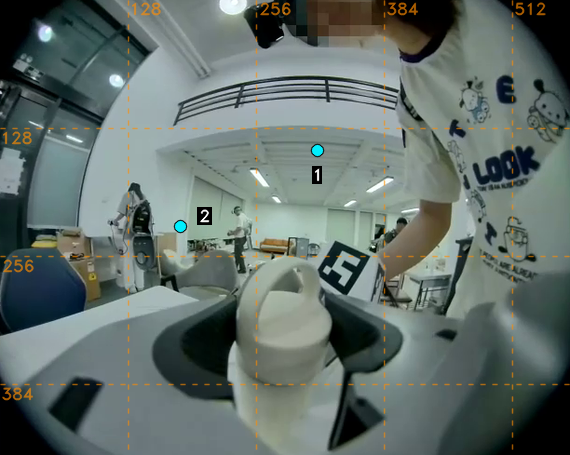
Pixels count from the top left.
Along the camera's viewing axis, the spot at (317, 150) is 253 centimetres out.
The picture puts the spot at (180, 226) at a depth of 279 centimetres.
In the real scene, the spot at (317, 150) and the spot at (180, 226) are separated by 343 centimetres, point to point.
